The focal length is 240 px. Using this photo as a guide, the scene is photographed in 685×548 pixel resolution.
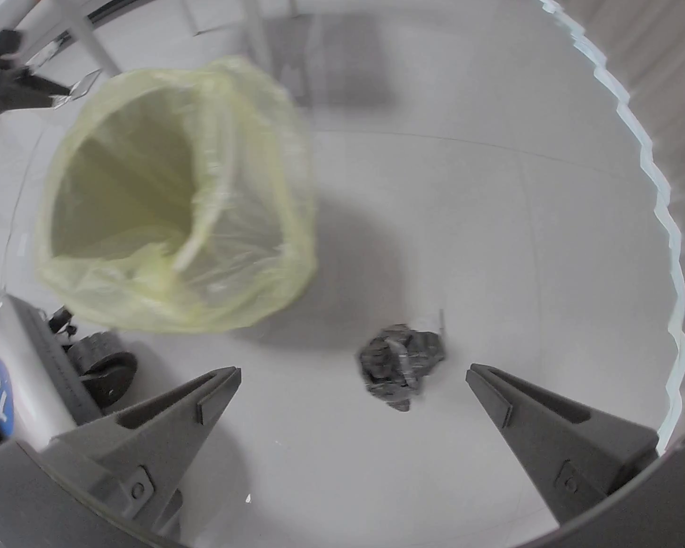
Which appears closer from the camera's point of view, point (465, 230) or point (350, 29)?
point (465, 230)

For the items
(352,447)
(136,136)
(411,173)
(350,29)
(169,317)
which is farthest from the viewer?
(350,29)

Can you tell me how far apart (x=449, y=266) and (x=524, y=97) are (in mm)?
511

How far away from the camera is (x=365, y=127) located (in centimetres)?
41.1

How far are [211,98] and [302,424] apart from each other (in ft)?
1.378

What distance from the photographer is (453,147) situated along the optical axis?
1.320 ft

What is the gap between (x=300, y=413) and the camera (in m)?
0.350

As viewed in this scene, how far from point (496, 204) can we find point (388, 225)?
0.212m

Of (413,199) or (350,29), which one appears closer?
(413,199)

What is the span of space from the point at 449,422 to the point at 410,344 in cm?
22.7

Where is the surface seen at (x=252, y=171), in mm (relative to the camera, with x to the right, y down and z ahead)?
(-62, -69, 154)

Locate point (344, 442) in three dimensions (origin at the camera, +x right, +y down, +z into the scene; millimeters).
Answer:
(2, 263, 343)

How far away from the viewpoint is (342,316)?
369 mm

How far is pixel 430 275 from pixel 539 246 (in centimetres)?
23.3

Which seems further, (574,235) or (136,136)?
(574,235)

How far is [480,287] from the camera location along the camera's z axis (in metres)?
0.370

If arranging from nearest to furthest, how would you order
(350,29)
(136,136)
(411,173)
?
(136,136), (411,173), (350,29)

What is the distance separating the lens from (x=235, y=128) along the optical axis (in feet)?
0.480

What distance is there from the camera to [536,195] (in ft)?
1.273

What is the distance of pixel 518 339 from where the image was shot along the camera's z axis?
0.356 m

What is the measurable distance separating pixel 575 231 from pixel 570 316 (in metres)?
0.178

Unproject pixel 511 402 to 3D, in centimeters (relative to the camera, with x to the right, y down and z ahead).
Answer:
(5.4, 4.3, 6.5)

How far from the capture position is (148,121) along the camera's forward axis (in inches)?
7.41
